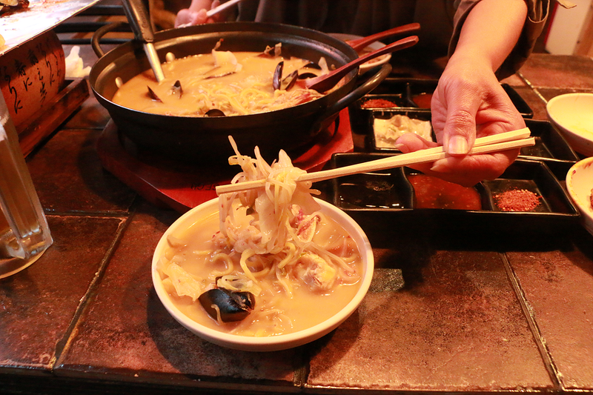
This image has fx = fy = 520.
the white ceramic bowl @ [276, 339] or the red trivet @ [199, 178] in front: the white ceramic bowl
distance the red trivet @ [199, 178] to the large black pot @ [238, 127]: 2.9 in
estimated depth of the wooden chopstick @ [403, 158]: 13.7 in
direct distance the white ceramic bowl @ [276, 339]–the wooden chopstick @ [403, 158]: 5.7 in
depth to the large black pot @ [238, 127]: 16.2 in
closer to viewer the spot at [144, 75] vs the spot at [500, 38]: the spot at [500, 38]
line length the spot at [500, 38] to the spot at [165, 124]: 12.7 in
